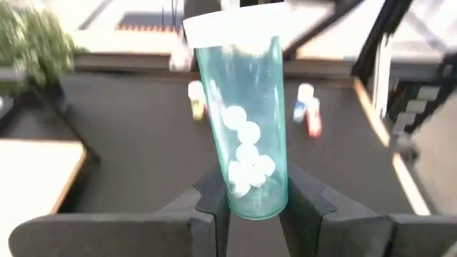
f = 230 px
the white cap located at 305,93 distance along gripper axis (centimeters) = 32.9
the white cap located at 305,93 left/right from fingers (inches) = right 5.0
